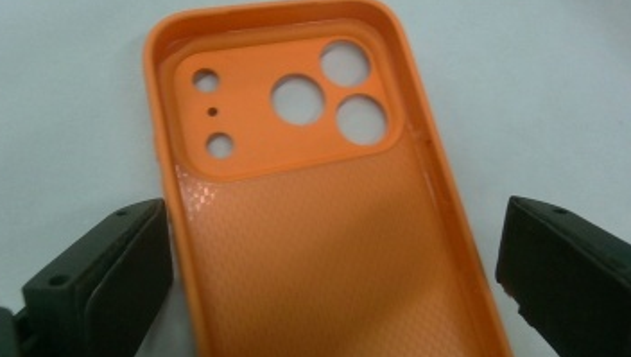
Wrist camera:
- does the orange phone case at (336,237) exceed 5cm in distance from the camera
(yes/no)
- yes
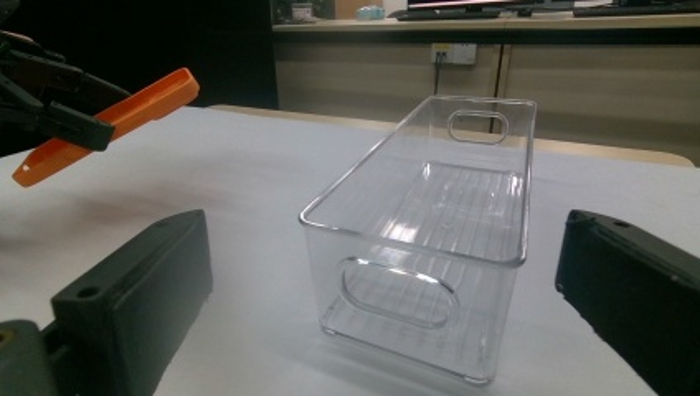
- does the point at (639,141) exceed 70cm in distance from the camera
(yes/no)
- yes
